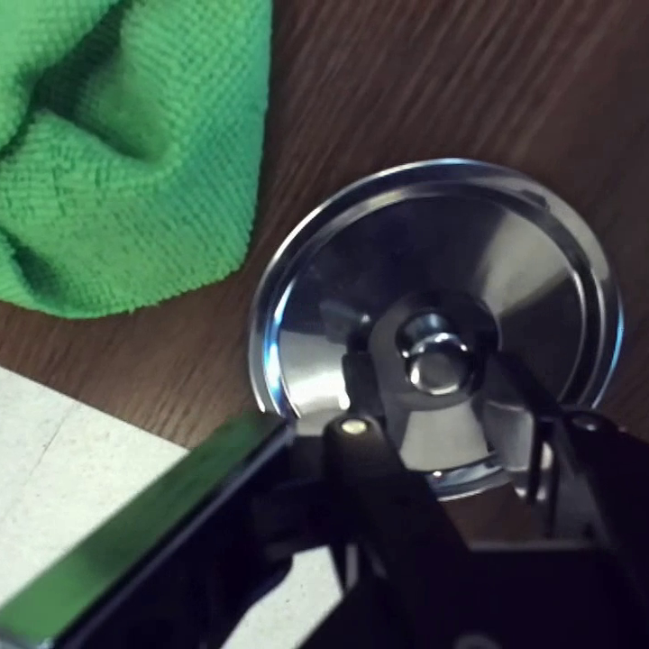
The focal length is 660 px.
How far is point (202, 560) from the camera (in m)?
0.093
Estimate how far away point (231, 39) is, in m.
0.129
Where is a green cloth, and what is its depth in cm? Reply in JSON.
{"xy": [34, 129], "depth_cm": 13.9}
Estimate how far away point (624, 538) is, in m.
0.091
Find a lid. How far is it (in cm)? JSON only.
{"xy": [443, 267], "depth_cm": 16.5}
